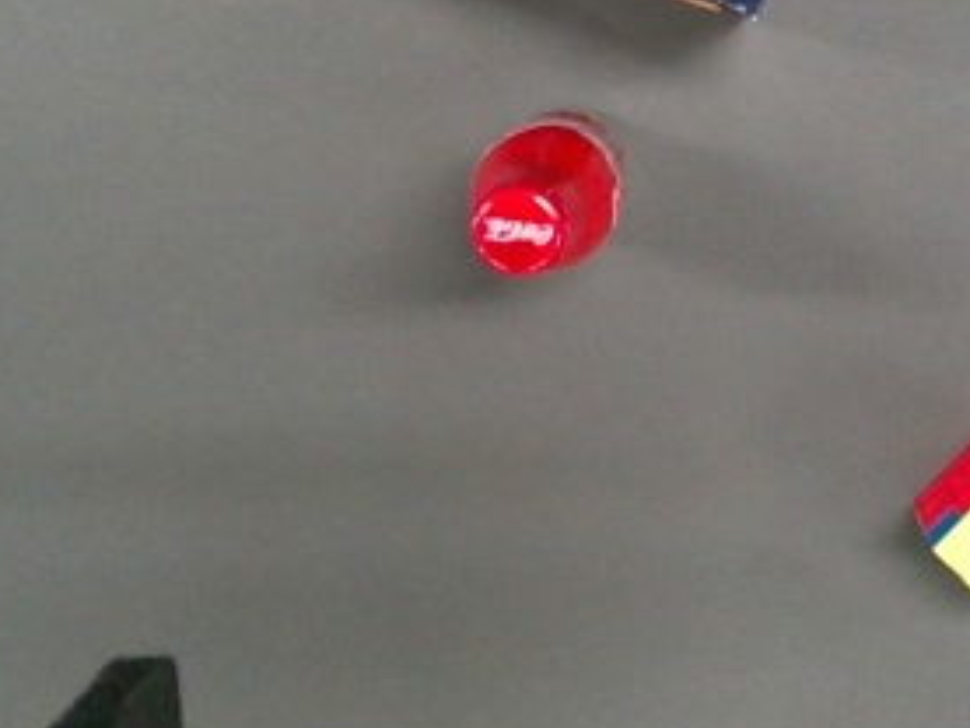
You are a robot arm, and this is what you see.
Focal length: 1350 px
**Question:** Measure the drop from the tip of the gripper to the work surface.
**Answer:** 17.1 inches.

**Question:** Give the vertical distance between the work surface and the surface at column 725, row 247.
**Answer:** 0.0 inches.

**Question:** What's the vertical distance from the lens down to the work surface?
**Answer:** 22.9 inches.

